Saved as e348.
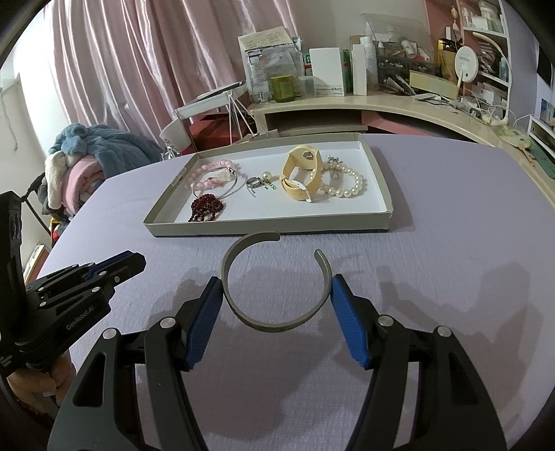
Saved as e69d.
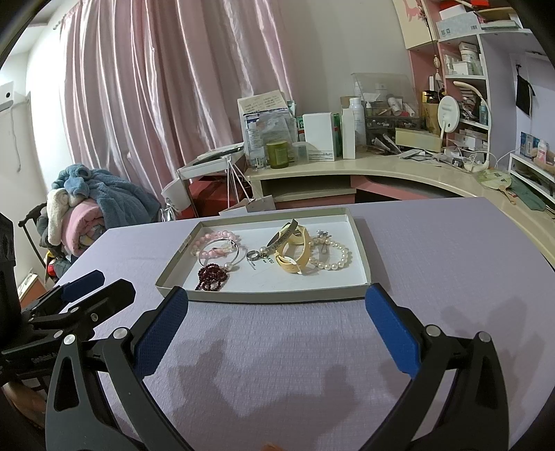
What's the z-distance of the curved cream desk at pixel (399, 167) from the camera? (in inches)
25.5 in
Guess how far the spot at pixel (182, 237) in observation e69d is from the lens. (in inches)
17.4 in
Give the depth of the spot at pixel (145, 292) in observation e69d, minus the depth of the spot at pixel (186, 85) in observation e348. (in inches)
-21.1 in
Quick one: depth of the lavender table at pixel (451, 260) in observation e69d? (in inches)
9.6 in
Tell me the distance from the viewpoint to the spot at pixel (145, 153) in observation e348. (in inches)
40.8 in
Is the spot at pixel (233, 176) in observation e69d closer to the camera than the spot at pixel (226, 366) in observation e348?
no
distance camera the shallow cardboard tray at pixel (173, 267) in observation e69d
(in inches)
12.8 in
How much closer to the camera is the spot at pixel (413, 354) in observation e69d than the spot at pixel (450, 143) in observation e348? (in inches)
9.8 in
